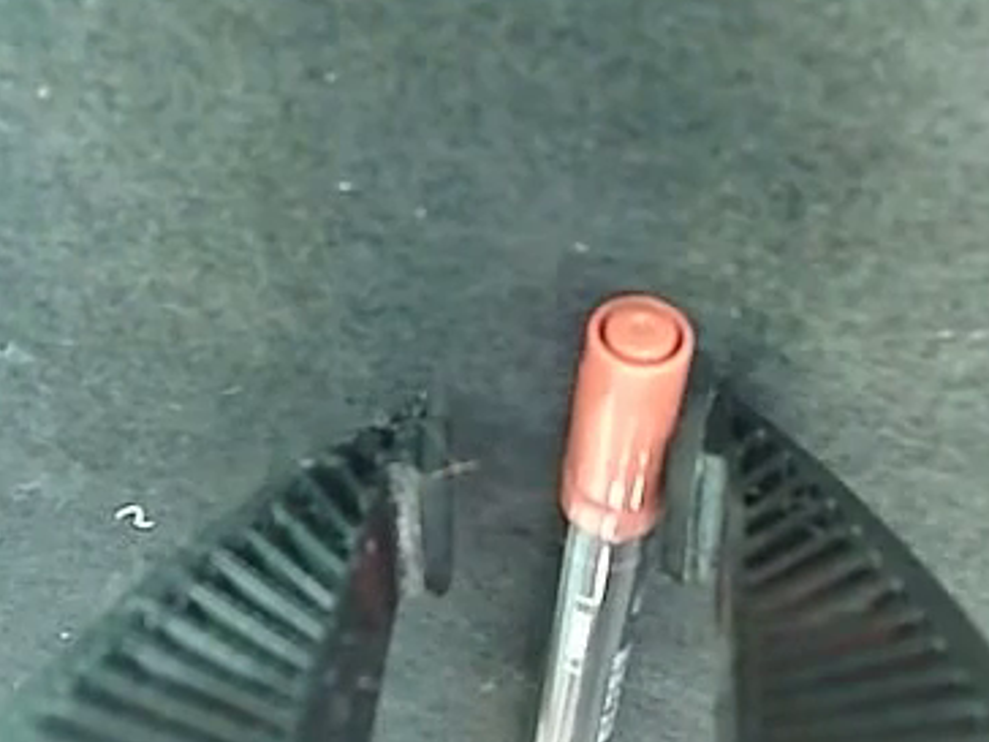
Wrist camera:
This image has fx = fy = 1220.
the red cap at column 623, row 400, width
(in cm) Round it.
1
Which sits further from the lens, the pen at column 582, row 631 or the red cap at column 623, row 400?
pen
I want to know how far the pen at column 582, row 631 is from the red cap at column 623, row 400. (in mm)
38
